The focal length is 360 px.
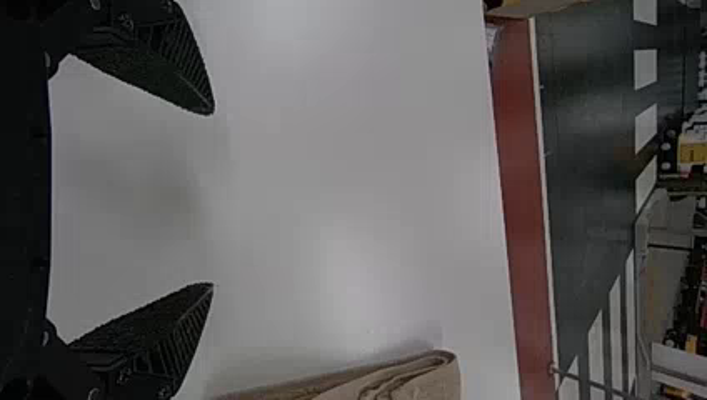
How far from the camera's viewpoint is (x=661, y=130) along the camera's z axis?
22.616ft

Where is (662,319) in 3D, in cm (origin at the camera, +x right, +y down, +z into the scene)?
(600.5, 235.0, 694.7)

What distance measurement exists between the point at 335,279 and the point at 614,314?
5.724m

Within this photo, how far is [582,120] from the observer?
138.21 inches

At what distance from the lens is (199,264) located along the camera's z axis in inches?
8.90

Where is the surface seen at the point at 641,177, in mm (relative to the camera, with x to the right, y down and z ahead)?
(4630, -337, 5757)

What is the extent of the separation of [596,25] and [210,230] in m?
4.752

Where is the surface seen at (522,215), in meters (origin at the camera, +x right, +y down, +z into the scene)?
(1.215, 0.125, 2.586)

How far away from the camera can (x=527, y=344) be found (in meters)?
2.707

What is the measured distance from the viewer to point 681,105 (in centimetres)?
858.0

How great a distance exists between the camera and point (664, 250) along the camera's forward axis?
22.508ft

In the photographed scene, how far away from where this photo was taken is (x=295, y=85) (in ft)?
0.886

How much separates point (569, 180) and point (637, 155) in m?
3.303

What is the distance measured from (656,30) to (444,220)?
838.1 cm

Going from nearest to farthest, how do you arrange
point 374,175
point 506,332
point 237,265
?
point 237,265
point 374,175
point 506,332

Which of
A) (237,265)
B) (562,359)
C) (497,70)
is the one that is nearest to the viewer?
(237,265)

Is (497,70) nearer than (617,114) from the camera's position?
Yes

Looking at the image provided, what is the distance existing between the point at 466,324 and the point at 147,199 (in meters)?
0.391

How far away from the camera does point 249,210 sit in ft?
0.812

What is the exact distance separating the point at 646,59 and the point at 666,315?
509.6 centimetres

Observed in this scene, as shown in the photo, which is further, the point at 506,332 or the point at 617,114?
the point at 617,114

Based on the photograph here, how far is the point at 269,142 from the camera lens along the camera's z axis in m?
0.256

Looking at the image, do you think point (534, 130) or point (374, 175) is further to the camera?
point (534, 130)
